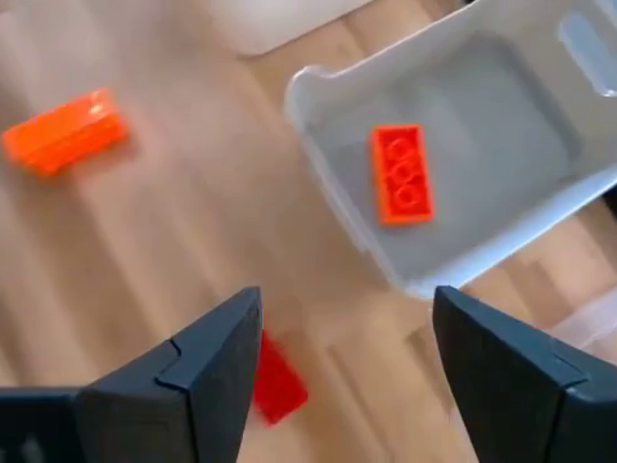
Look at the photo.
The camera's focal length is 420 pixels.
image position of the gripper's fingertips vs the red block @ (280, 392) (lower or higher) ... higher
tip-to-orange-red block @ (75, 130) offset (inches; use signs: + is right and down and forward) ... [-6.2, -1.0, 6.5]
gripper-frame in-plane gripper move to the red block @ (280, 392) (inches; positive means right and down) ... [-1.2, 4.8]
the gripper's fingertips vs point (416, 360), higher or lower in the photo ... higher
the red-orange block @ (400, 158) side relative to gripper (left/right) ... right
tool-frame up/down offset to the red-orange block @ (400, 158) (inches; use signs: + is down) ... -0.2
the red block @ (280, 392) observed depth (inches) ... 9.9
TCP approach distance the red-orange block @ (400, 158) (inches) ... 7.0
